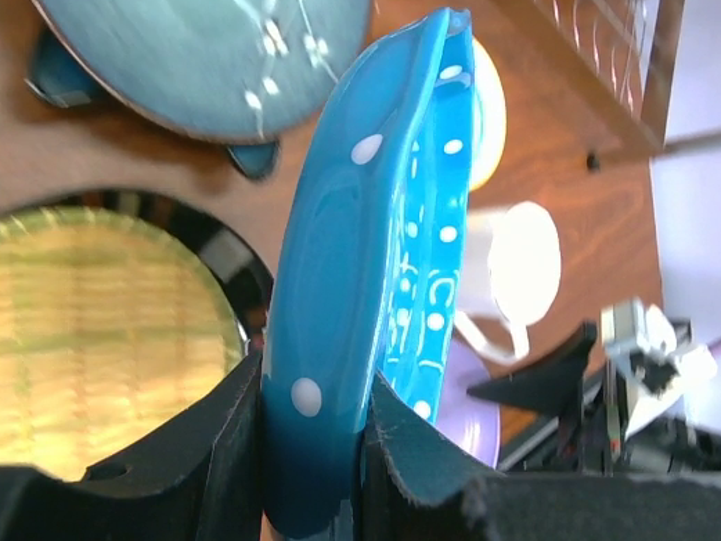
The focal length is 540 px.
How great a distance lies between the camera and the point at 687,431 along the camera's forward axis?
1.197 feet

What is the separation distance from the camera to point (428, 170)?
214 mm

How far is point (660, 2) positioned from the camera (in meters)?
0.650

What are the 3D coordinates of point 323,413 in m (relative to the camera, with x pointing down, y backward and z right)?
(0.027, -0.100, -0.007)

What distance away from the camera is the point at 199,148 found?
1.144 ft

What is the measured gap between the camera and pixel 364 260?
0.327ft

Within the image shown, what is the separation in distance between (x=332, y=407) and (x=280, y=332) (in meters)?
0.018

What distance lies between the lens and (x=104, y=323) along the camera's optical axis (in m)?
0.288

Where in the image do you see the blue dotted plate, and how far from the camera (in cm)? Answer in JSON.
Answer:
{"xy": [361, 281], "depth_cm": 9.9}

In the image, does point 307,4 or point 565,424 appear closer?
point 307,4

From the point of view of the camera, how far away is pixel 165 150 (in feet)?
1.099

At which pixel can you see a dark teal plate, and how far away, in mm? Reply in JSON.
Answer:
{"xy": [181, 18], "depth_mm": 297}

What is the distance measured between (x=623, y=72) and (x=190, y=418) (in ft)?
2.158

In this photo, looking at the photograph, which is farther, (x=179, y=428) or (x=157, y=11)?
(x=157, y=11)

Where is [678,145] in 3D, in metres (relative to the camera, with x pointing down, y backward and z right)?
(-0.131, -0.576, 0.336)

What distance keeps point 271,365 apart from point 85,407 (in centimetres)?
22.9

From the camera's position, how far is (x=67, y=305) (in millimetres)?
275

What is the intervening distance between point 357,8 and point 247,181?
0.135 m

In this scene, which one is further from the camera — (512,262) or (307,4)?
(512,262)
